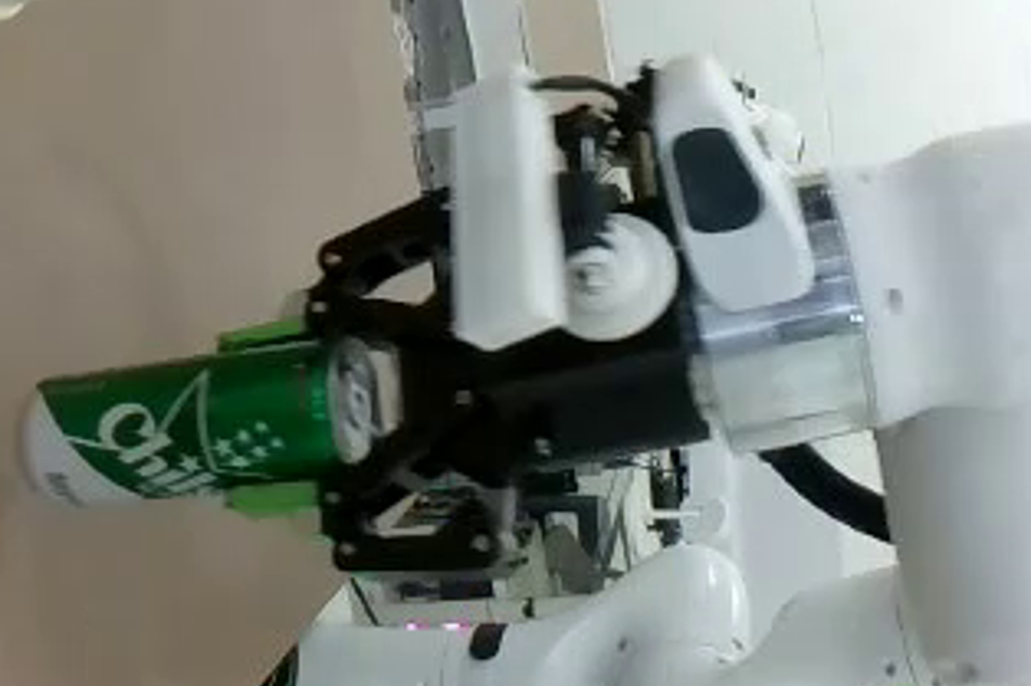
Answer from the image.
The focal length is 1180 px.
[INFO] the green can grip opening (m): 0.05
